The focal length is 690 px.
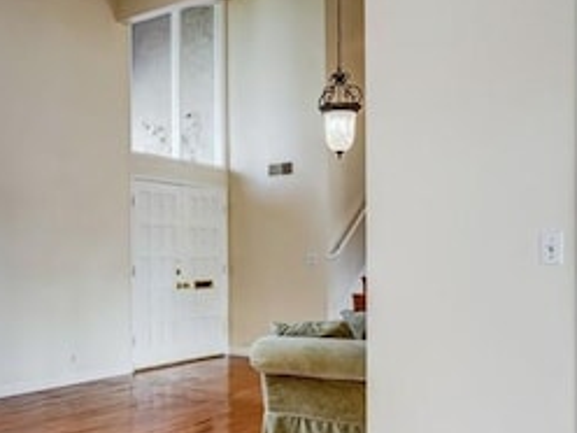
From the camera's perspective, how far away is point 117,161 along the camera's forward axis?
21.9 feet

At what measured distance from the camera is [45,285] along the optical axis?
19.7ft

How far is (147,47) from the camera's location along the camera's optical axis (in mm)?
7843

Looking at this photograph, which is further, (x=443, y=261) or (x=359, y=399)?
(x=359, y=399)

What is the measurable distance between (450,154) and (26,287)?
173 inches

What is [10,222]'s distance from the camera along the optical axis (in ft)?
19.0

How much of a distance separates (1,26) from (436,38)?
4.38 meters

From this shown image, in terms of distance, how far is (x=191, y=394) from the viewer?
227 inches

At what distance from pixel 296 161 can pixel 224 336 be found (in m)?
2.20

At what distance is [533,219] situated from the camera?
243cm

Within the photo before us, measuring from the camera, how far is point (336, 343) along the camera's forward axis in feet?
11.9

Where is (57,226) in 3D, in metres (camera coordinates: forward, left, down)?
(6.14, 2.06, 0.10)

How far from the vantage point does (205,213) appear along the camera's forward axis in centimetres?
800

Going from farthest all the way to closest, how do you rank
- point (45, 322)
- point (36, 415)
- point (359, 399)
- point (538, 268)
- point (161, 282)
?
point (161, 282), point (45, 322), point (36, 415), point (359, 399), point (538, 268)

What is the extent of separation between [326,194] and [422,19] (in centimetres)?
491

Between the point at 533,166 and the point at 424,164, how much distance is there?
417 mm

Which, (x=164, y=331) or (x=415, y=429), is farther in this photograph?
(x=164, y=331)

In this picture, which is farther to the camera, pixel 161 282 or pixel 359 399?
pixel 161 282

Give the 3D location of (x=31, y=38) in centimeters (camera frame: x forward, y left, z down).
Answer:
(601, 220, -151)

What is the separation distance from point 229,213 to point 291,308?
141 centimetres

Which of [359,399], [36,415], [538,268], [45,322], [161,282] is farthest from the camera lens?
[161,282]

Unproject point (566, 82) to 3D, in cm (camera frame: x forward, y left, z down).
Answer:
(239, -94, -45)

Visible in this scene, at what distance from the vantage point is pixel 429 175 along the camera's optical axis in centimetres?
267
